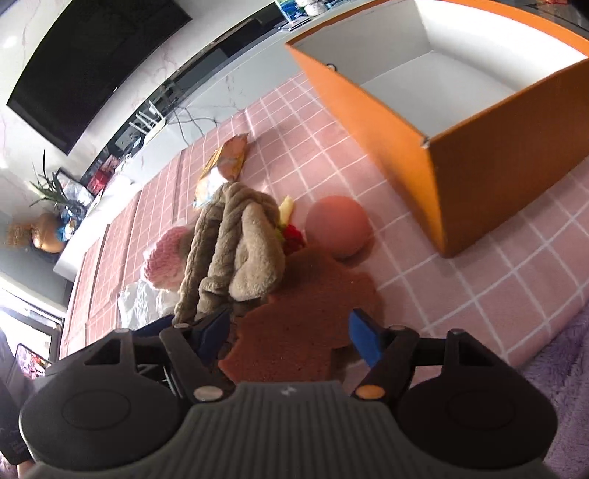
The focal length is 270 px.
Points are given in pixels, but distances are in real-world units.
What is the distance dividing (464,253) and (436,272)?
0.03 m

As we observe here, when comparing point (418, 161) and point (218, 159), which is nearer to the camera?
point (418, 161)

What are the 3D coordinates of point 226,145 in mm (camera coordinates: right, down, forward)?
(-96, -155, 388)

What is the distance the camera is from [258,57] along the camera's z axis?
119.9 centimetres

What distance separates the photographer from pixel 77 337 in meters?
0.51

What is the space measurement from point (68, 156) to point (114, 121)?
48.0 centimetres

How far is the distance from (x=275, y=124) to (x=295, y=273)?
301 mm

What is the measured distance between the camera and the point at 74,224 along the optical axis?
5.476 feet

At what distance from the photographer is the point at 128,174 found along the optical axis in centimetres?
149.2

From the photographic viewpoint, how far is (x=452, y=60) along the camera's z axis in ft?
0.91

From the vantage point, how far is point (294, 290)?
21.3cm

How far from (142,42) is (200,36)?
35.3 centimetres

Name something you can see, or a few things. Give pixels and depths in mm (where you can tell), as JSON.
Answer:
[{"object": "flat reddish-brown cloth", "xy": [309, 313], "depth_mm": 203}, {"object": "orange open-top box", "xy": [460, 122]}, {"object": "pink round ball", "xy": [339, 225], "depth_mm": 224}]

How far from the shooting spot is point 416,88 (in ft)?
0.95

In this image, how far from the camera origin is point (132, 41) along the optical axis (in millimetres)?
1013

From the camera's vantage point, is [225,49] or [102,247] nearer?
[102,247]

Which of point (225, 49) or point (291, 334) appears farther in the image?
point (225, 49)

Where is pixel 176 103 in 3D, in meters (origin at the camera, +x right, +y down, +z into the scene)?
(-0.712, -0.900, 1.448)
